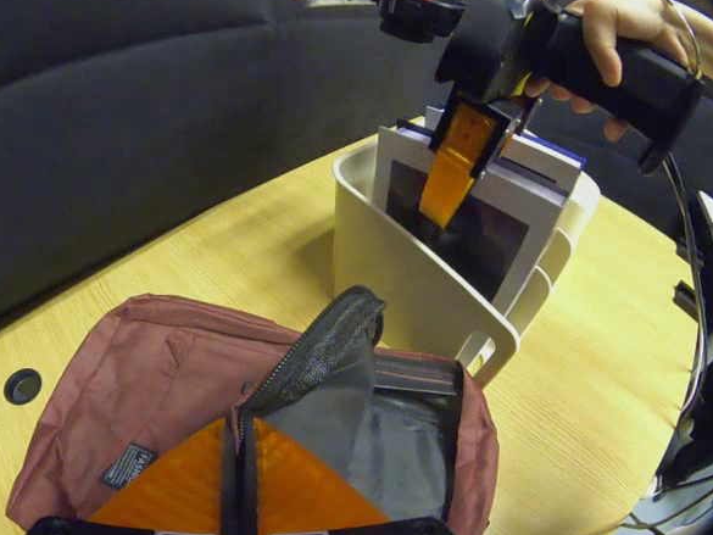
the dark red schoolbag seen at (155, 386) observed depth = 278 millimeters
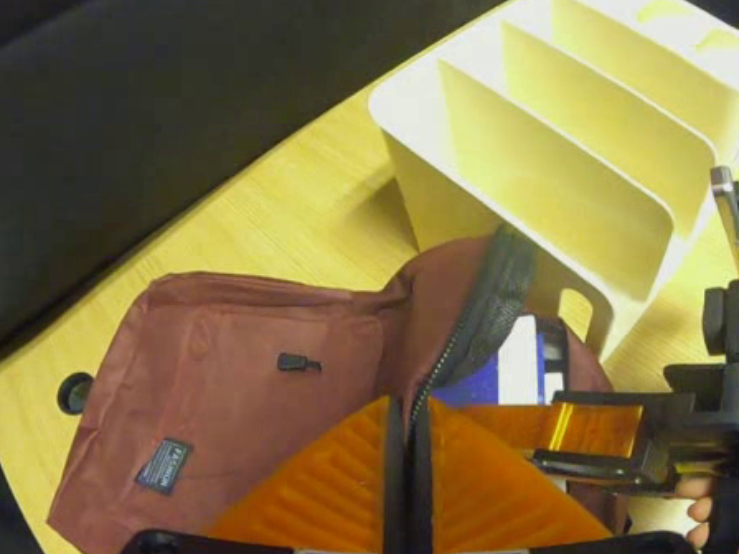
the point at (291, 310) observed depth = 406 millimeters
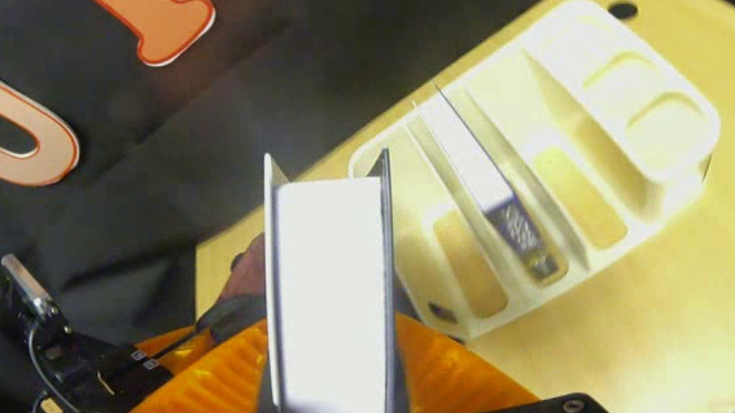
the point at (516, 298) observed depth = 484 millimeters
